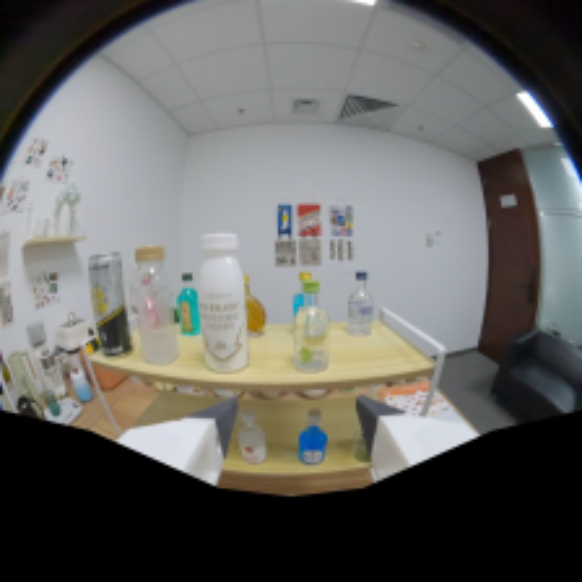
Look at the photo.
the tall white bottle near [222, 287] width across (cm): 5
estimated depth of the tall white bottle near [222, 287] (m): 0.22
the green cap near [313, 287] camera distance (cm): 23
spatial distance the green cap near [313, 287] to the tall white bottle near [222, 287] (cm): 9
